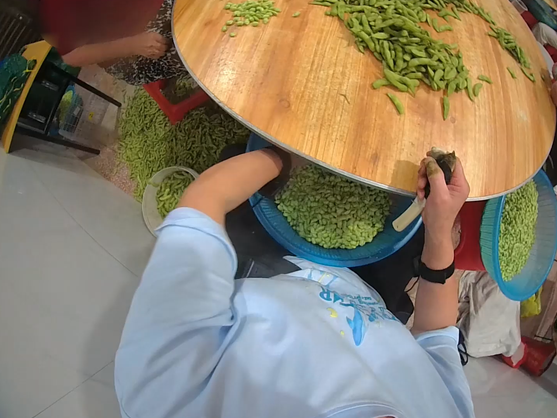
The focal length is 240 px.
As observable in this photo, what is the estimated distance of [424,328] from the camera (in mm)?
315

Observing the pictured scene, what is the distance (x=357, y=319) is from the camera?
229 mm

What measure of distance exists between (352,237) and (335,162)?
0.783 ft

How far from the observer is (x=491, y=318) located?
0.768 metres

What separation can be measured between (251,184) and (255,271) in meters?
0.150

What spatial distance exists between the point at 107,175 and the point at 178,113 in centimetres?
67.9

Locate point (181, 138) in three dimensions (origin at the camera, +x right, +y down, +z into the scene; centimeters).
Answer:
(-47.9, -34.4, 106.9)

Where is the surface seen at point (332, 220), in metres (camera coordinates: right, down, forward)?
(0.119, 0.025, 0.519)

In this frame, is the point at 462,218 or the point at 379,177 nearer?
the point at 379,177

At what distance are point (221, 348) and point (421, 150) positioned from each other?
0.375 metres

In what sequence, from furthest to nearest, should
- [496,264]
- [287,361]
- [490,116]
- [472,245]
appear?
[472,245], [496,264], [490,116], [287,361]

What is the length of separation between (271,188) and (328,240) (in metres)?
0.184

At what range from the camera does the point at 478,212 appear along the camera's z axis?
0.571m

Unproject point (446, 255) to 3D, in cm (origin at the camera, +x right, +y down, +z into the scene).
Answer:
(24.8, 7.0, 28.5)

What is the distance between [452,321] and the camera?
297 mm

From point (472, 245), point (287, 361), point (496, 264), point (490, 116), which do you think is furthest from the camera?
point (472, 245)

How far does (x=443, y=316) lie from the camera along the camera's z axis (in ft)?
0.968

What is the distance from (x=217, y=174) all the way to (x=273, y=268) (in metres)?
0.195

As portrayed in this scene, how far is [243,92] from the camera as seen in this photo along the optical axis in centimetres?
35.8

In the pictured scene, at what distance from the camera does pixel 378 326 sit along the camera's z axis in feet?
0.746

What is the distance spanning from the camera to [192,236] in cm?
22.8
